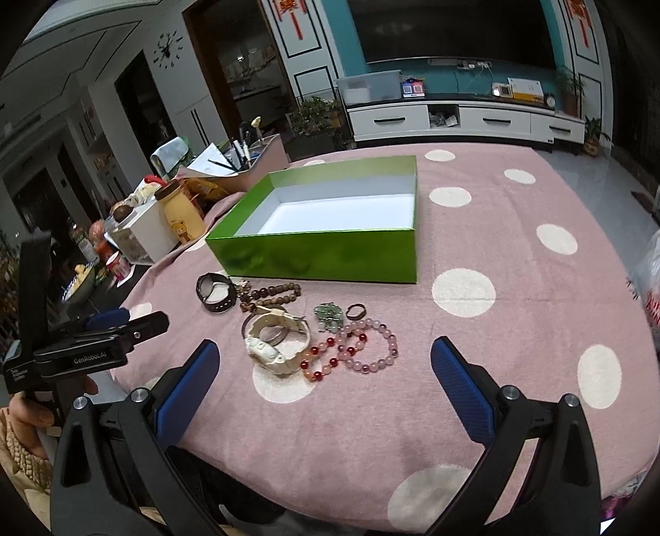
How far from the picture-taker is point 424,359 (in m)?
0.204

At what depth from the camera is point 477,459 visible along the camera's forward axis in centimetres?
12.4

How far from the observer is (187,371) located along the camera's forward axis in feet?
0.271

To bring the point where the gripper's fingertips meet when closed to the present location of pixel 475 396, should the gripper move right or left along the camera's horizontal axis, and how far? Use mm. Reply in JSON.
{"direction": "right", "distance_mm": 50}

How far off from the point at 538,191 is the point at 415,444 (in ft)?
1.488

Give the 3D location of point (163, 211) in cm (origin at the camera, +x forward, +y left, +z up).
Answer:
(45.8, 35.2, 12.2)

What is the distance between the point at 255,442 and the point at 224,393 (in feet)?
0.219

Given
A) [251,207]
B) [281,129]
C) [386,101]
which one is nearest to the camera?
[251,207]

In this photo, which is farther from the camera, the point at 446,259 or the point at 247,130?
the point at 247,130

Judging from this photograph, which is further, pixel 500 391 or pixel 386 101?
pixel 386 101

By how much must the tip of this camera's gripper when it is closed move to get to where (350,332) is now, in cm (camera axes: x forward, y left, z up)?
(12.0, -2.2, -2.9)

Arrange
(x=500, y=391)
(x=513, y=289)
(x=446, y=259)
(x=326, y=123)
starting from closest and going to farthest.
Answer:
(x=500, y=391)
(x=513, y=289)
(x=446, y=259)
(x=326, y=123)

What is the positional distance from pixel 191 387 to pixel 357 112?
1984 mm

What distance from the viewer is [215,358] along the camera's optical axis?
10.5 cm

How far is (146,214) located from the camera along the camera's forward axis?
1.455ft

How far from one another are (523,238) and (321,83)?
218.5 cm

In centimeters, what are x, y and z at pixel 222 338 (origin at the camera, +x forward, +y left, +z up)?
(28.4, 12.7, -8.6)

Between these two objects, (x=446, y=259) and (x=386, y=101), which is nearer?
(x=446, y=259)

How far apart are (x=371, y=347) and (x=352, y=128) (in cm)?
191.1

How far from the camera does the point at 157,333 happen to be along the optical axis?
0.170 meters

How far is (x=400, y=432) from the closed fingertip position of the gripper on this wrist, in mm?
115

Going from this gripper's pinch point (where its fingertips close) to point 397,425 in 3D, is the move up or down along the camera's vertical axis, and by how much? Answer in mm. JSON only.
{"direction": "down", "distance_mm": 89}

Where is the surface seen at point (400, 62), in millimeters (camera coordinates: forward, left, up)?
(1473, -592, 1639)

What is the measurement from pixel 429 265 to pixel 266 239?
0.193 m

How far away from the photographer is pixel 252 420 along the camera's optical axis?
0.657 ft

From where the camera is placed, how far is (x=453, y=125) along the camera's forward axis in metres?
1.515

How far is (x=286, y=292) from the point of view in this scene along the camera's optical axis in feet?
1.038
